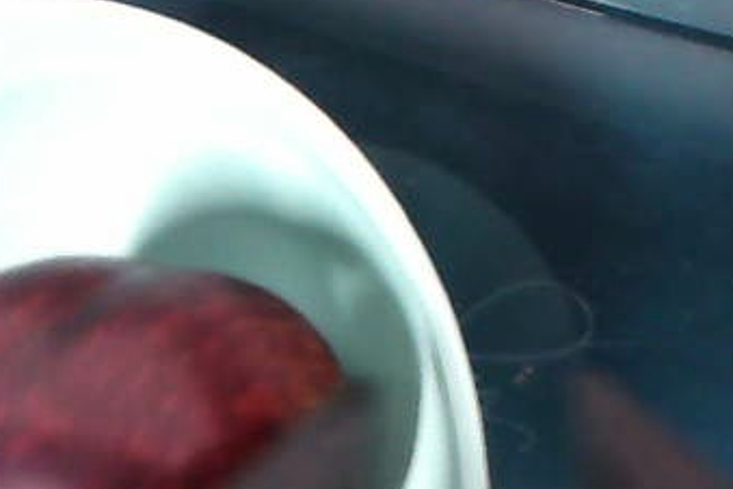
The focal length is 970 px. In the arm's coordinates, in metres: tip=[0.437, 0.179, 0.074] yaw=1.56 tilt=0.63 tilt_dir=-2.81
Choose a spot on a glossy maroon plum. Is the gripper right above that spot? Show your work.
Glossy maroon plum: pixel (68, 459)
Where the gripper would land: (479, 406)
Error right in the picture ≈ -0.038 m
Error up in the picture ≈ -0.005 m
Picture right, in the arm's axes = (cos(yaw), sin(yaw)) = (cos(1.56), sin(1.56)) = (0.011, 1.000)
Picture up, in the arm's axes = (-sin(yaw), cos(yaw)) = (-1.000, 0.011)
Move = error right · picture right + error up · picture up = -0.038 · (0.011, 1.000) + (-0.005) · (-1.000, 0.011) = (0.005, -0.038) m
Target = tip + move = (0.437, 0.179) + (0.005, -0.038) = (0.442, 0.141) m
Distance to move = √(0.005² + (-0.038)²) = 0.038 m
Lined up (within 0.02 m)? 0.038 ≥ 0.02, so no
